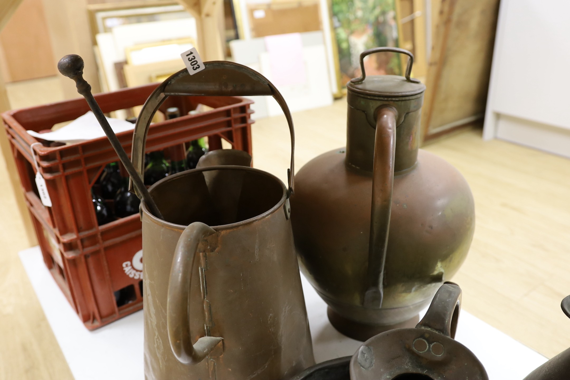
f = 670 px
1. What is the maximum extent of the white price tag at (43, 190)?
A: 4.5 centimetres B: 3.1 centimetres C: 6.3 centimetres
C: 6.3 centimetres
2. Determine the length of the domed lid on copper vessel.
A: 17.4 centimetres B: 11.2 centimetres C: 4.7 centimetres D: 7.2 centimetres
B: 11.2 centimetres
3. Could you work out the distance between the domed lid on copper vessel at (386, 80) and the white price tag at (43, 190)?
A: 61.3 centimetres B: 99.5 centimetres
A: 61.3 centimetres
